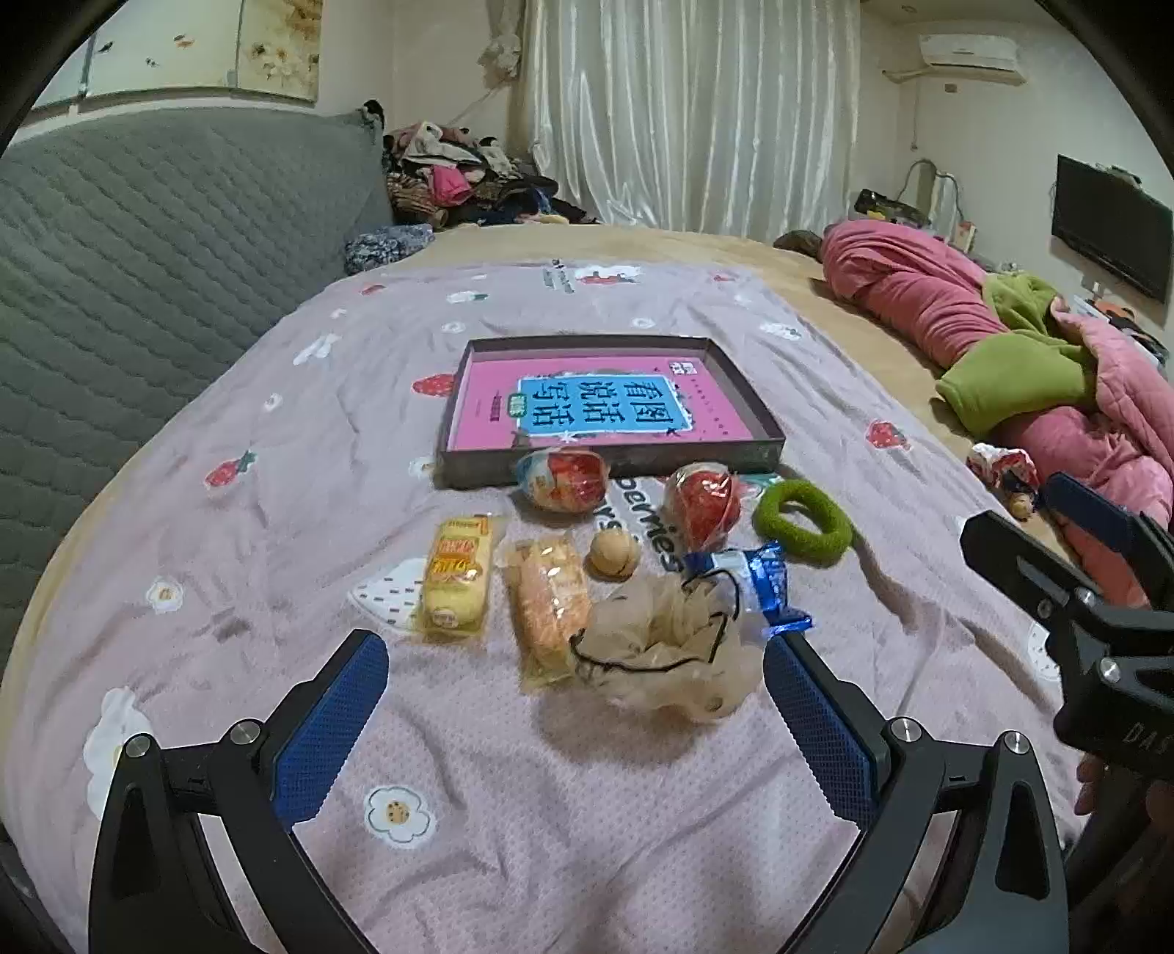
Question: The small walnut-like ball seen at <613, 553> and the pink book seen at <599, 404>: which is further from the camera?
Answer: pink book

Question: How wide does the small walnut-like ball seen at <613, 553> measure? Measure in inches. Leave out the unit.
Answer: 1.3

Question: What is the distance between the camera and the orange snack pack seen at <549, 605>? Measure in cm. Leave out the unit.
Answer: 25.2

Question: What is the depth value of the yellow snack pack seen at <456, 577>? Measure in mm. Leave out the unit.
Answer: 259

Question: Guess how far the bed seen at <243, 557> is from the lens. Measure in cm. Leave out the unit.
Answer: 28.3

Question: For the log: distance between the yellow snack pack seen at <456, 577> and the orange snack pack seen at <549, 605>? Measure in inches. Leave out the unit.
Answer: 2.3

